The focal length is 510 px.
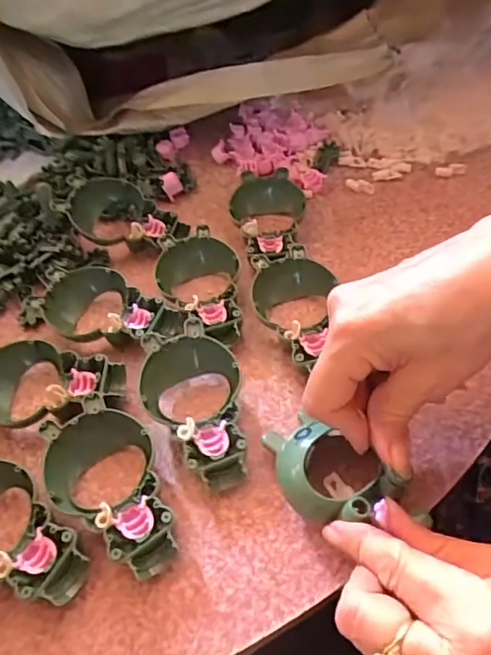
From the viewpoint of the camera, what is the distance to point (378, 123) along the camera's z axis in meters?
0.46

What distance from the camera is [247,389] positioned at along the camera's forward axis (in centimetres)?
32.8

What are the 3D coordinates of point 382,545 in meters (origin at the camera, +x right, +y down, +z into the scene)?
(0.060, 0.095, 0.223)

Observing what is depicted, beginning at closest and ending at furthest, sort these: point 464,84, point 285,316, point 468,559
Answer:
1. point 468,559
2. point 285,316
3. point 464,84

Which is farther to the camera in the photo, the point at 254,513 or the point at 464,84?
the point at 464,84

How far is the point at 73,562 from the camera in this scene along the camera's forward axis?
256 millimetres

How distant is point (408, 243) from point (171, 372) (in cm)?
20.8

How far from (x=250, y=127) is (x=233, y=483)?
1.151 feet

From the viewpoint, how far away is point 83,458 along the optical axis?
0.29 metres

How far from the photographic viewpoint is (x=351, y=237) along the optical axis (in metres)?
0.41

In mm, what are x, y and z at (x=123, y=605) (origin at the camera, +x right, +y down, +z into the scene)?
(-61, 139, 255)

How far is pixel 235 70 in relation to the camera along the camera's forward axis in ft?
1.46

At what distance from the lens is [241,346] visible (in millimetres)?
347

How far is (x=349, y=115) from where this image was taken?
1.603ft

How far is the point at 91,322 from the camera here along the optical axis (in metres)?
0.37

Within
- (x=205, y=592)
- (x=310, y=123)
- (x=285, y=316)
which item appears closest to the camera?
(x=205, y=592)

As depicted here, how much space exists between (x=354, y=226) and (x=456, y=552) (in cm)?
26.5

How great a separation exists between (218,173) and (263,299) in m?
0.17

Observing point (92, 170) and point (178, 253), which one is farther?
point (92, 170)

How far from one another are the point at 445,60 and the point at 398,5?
86mm

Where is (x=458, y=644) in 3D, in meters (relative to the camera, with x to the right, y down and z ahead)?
(0.075, 0.112, 0.180)

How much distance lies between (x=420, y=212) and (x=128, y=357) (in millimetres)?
258
